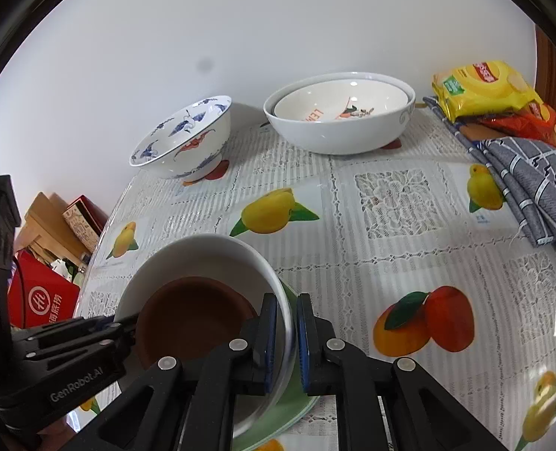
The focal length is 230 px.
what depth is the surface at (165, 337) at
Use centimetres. 11.1
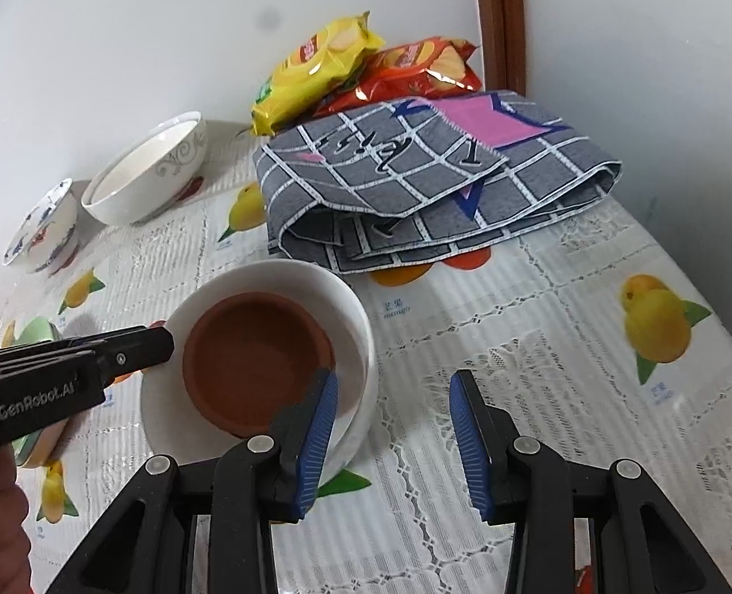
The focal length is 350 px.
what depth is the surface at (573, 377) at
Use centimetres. 16.3
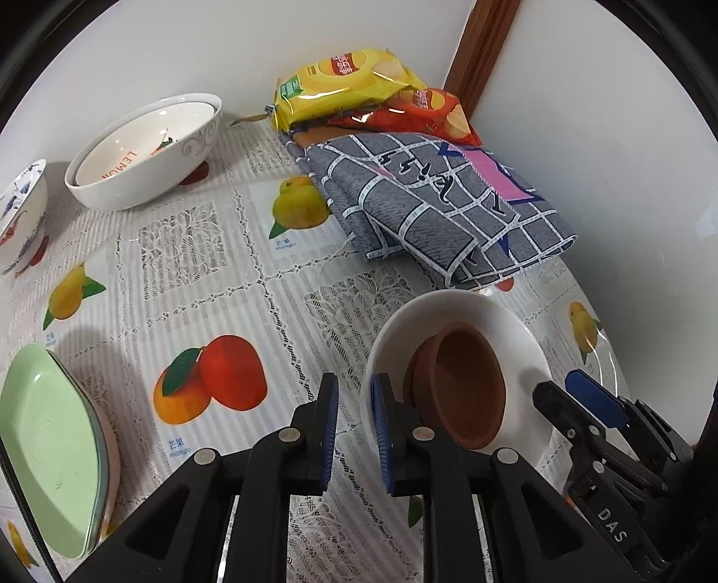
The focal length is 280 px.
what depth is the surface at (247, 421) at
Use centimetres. 15.3
